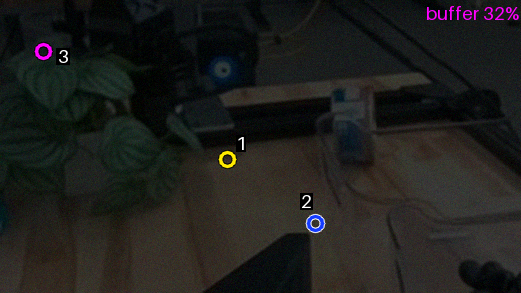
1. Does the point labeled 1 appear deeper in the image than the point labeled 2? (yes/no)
yes
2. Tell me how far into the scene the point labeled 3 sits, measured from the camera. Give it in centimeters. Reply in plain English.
In camera coordinates, the point labeled 3 has a depth of 66.3 cm.
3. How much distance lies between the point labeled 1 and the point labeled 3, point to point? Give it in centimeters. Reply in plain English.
As the crow flies, the point labeled 1 to the point labeled 3 is 22.7 cm.
